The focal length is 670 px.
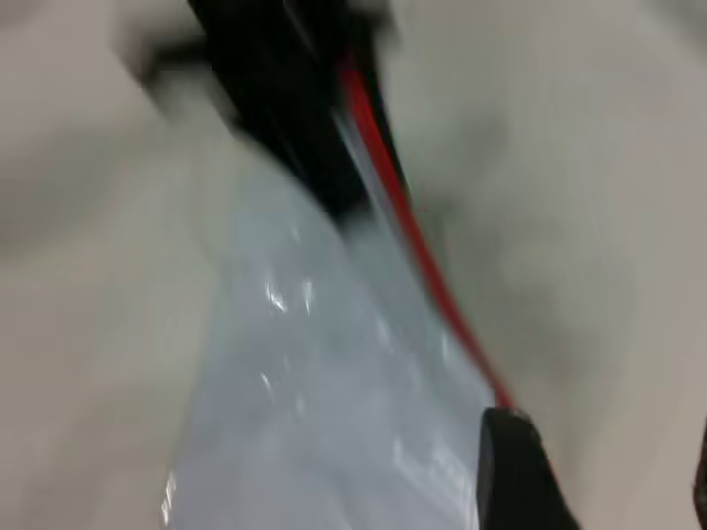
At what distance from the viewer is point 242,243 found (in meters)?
0.458

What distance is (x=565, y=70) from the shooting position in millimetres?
453

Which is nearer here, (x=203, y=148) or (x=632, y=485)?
(x=632, y=485)

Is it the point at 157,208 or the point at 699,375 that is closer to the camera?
the point at 699,375

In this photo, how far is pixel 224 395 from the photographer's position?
0.416 meters

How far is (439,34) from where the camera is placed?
1.613 feet

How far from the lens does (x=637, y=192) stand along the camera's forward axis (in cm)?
39.8

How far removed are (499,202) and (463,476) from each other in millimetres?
165

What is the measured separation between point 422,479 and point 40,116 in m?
0.438

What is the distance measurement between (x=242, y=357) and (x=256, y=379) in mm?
18

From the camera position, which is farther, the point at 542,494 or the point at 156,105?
the point at 156,105

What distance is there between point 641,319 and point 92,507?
0.337 m

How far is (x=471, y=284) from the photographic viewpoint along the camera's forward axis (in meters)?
0.400

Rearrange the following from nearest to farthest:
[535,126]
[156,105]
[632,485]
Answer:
[632,485] < [535,126] < [156,105]

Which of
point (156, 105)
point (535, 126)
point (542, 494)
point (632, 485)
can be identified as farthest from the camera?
point (156, 105)

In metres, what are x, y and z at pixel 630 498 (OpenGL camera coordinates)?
(0.139, -0.112, -0.334)

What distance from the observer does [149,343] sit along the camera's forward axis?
17.63 inches

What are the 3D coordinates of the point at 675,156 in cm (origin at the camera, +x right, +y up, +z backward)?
(19.5, 6.8, -40.3)

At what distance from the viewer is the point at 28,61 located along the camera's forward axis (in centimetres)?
60.7

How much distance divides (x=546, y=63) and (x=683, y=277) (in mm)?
176

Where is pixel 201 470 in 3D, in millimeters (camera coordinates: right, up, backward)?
(-86, -119, -400)

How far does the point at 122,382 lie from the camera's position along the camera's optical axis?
442mm

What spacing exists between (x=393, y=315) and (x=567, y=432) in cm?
11.6
